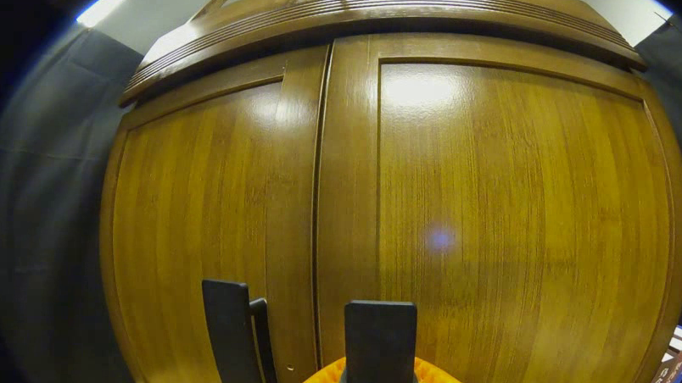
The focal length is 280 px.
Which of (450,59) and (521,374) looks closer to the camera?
(521,374)

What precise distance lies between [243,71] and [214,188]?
11.7 cm

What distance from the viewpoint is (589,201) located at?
0.119m

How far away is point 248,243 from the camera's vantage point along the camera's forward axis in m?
0.166

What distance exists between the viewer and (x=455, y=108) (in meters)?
0.153

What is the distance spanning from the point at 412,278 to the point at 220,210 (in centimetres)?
13.7

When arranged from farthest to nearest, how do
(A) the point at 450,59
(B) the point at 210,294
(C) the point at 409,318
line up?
(A) the point at 450,59 → (B) the point at 210,294 → (C) the point at 409,318

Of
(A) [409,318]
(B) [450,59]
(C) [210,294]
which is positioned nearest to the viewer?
(A) [409,318]

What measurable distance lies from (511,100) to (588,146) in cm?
6.6

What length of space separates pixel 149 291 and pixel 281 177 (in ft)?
0.565

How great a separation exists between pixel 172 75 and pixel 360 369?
317mm

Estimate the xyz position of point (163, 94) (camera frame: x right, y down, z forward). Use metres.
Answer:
(-0.193, -0.128, 0.229)

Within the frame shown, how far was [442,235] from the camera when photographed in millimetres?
137

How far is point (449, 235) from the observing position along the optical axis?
13.6 centimetres

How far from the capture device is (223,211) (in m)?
0.176

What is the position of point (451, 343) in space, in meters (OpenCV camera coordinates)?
(0.062, 0.096, 0.121)

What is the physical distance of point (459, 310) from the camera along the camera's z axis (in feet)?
0.411

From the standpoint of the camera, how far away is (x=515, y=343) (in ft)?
0.364

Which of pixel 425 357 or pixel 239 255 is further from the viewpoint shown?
pixel 239 255

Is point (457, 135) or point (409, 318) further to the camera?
point (457, 135)

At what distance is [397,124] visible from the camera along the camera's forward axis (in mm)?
158

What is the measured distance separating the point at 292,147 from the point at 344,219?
6.4 centimetres

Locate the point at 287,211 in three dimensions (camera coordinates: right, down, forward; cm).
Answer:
(-3.2, 1.3, 16.0)
